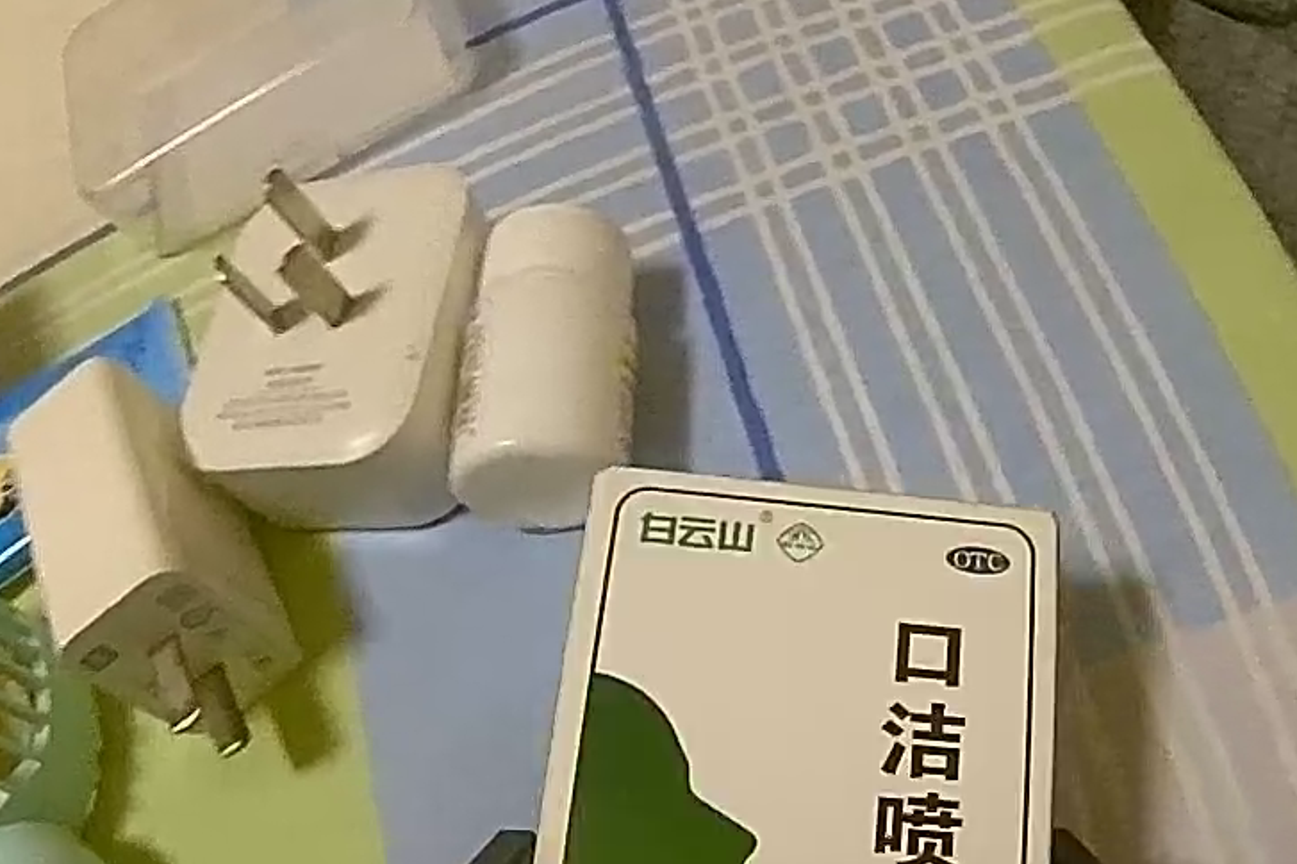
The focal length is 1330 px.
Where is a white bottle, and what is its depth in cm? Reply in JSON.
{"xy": [553, 340], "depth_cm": 20.3}
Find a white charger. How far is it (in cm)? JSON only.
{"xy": [325, 379], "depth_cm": 20.8}
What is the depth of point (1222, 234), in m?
0.213
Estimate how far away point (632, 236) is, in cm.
23.9
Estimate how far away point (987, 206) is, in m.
0.225
